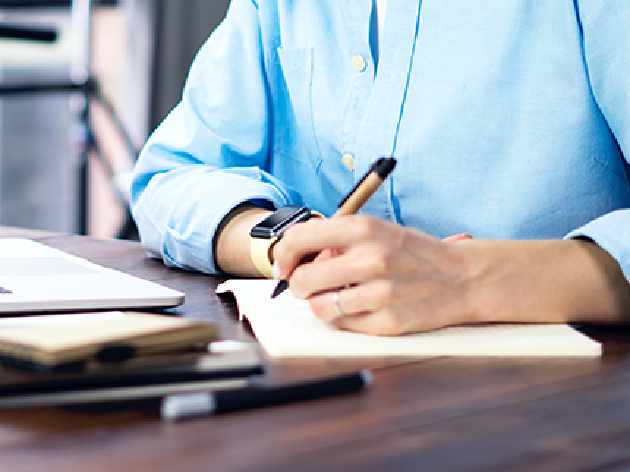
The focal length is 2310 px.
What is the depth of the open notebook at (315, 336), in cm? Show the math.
Opposite edges: (214, 292), (601, 353)
Actual size ≈ 23.6 cm
Size in pixels = √((601 - 214)² + (353 - 292)²) = 392 px
Distance = focal length × actual size / size in pixels = 2310 × 23.6 / 392 = 139.1 cm
